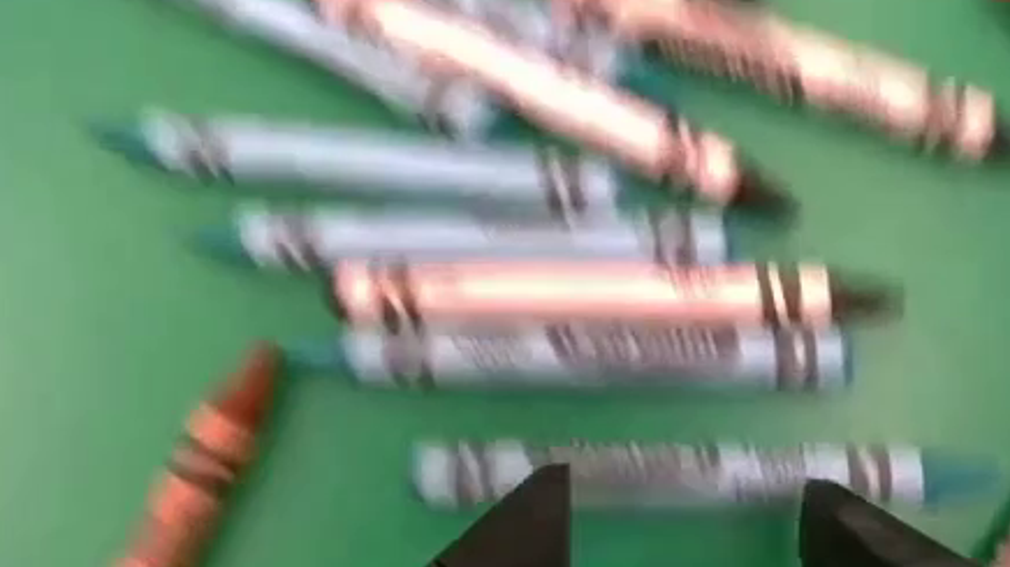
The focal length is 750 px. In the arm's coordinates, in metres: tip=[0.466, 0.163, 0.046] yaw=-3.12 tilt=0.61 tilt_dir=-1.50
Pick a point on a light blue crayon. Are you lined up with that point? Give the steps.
Light blue crayon: pixel (675, 468)
Going straight down, the gripper lands at: (681, 521)
Offset right in the picture: about -0.001 m
Offset up in the picture: about 0.008 m
Picture right, in the arm's axes = (cos(yaw), sin(yaw)) = (cos(-3.12), sin(-3.12)) = (-1.000, -0.022)
Picture up, in the arm's axes = (-sin(yaw), cos(yaw)) = (0.022, -1.000)
Move = offset right * picture right + offset up * picture up = -0.001 * (-1.000, -0.022) + 0.008 * (0.022, -1.000) = (0.001, -0.008) m
Target = tip + move = (0.466, 0.163) + (0.001, -0.008) = (0.467, 0.155) m
Distance to move = sqrt(0.001^2 + (-0.008)^2) = 0.008 m
Lined up (within 0.02 m)? 0.008 < 0.02, so yes
